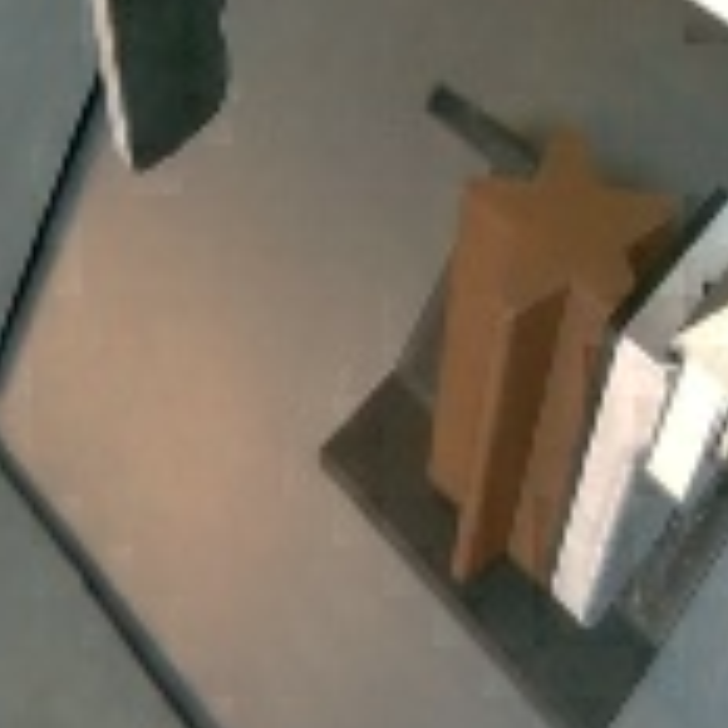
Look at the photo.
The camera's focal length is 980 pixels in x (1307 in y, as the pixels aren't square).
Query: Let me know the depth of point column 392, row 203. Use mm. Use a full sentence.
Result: Point column 392, row 203 has a depth from the camera of 375 millimeters.
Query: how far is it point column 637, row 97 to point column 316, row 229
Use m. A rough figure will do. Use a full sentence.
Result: Point column 637, row 97 and point column 316, row 229 are 0.12 meters apart.
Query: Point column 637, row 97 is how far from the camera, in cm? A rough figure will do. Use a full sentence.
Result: Relative to the camera, point column 637, row 97 sits at a depth of 34 centimeters.
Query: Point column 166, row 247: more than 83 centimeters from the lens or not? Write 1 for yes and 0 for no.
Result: 0
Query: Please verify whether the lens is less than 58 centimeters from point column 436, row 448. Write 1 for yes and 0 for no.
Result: 1
